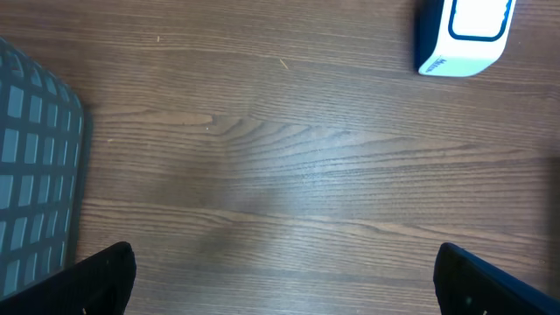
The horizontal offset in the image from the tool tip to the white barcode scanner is 22.1 centimetres to the right.
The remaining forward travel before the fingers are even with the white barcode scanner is 31.1 centimetres.
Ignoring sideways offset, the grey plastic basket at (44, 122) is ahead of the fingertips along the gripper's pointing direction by 18.8 centimetres.
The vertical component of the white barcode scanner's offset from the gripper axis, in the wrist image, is 6.7 centimetres up.
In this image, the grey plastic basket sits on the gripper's left.
